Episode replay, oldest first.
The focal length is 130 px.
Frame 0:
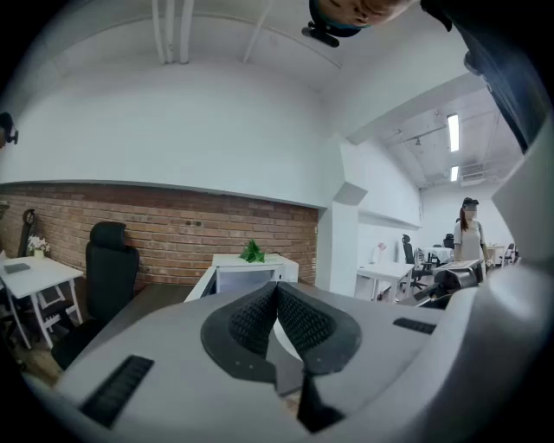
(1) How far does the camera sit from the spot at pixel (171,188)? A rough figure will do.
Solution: 0.71 meters.
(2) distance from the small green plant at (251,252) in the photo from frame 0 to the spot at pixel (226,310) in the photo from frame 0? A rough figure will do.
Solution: 0.62 meters.
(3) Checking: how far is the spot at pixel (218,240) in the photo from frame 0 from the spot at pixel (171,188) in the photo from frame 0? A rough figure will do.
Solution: 0.48 meters.
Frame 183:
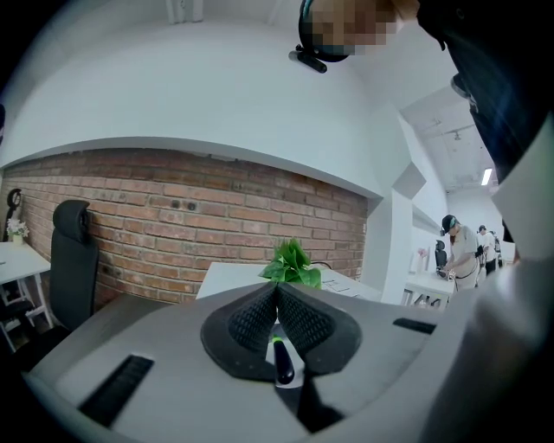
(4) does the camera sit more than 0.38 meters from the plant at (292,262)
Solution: No.
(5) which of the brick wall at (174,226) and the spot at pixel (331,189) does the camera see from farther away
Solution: The spot at pixel (331,189).
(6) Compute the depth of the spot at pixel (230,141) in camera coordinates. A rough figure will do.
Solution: 0.41 meters.
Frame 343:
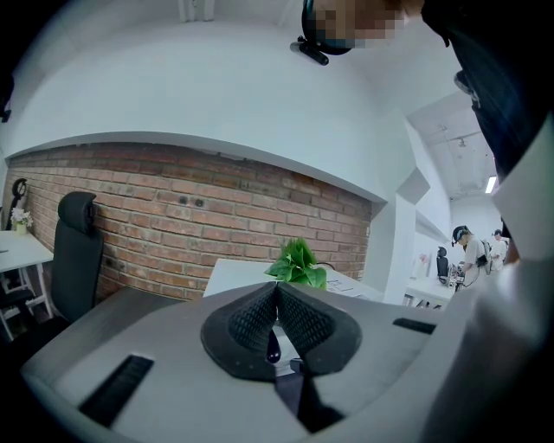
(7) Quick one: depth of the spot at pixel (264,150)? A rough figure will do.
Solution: 0.45 meters.
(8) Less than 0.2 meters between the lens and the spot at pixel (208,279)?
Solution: No.
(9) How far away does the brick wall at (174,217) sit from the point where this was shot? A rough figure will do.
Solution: 0.46 meters.
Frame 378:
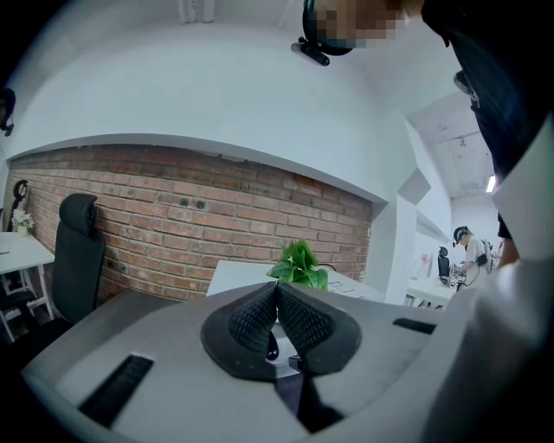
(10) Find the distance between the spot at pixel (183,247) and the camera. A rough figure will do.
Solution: 0.47 meters.
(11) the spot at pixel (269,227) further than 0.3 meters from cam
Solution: Yes.
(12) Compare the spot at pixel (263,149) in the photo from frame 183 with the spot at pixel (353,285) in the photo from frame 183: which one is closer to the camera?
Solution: The spot at pixel (353,285) in the photo from frame 183.
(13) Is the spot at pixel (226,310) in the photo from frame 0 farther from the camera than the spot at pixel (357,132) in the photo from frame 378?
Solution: No.
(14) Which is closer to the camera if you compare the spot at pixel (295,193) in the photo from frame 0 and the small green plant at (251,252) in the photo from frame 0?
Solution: The small green plant at (251,252) in the photo from frame 0.
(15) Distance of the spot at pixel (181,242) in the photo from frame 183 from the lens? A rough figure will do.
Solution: 0.46 meters.
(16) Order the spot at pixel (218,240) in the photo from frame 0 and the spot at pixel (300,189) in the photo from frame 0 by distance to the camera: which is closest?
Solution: The spot at pixel (218,240) in the photo from frame 0.
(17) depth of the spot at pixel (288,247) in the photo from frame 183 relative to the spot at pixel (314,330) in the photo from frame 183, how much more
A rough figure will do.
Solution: 0.25 meters.
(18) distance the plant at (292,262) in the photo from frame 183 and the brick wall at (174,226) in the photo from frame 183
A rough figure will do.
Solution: 0.48 meters.
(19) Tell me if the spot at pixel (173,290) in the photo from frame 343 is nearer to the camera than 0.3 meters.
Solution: No.
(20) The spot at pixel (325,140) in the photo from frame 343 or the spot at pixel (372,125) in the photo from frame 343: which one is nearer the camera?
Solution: The spot at pixel (325,140) in the photo from frame 343.
